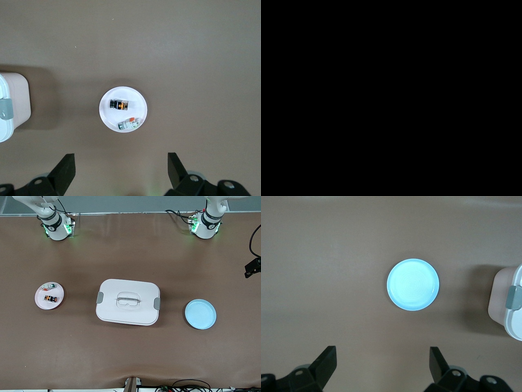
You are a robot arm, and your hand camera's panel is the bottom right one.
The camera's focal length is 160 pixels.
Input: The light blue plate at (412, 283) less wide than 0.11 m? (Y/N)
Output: N
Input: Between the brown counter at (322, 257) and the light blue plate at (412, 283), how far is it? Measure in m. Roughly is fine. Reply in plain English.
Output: A straight line from the light blue plate at (412, 283) to the brown counter at (322, 257) would be 0.35 m long.
